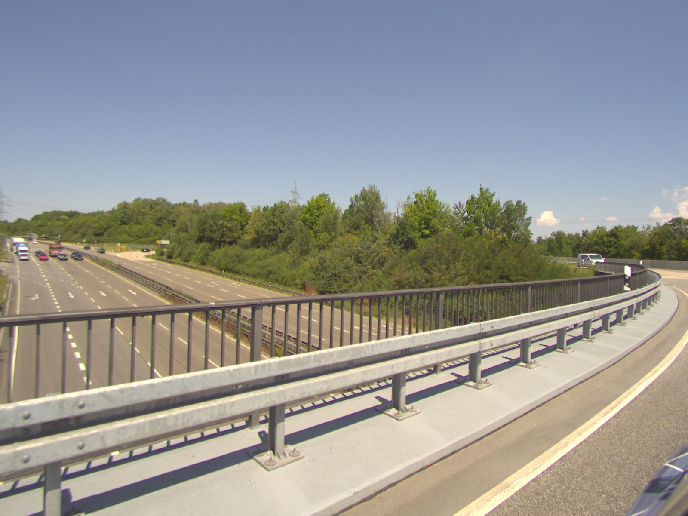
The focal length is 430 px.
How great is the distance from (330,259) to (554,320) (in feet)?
206

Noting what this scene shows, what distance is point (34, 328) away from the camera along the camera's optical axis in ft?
116

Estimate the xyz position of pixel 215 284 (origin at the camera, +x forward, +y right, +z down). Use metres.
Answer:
(70.98, -21.52, 4.27)

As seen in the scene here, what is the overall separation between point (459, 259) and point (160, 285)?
43243 millimetres

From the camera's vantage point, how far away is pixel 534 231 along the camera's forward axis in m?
50.9

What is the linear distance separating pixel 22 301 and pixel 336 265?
38.9 meters

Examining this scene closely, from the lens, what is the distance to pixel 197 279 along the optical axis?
77305 mm

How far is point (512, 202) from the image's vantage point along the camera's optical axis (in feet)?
170

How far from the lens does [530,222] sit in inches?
2028

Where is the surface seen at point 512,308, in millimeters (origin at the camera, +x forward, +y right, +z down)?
(6361, 2487, 708)

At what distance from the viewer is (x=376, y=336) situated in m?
38.5

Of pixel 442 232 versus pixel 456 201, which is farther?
pixel 456 201

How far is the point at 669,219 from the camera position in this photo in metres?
75.5

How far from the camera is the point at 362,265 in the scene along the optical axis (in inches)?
2395

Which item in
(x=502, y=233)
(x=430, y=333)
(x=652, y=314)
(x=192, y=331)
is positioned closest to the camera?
(x=652, y=314)

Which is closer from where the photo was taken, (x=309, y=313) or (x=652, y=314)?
(x=652, y=314)

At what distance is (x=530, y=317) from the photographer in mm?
5467

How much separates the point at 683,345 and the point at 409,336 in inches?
1270

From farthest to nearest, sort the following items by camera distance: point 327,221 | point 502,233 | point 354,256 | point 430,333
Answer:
point 327,221
point 354,256
point 502,233
point 430,333

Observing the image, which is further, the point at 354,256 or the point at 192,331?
the point at 354,256

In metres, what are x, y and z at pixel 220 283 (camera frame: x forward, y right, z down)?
(73.60, -21.38, 4.21)

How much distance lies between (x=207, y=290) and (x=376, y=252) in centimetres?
2581

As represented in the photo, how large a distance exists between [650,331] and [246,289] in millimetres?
61701
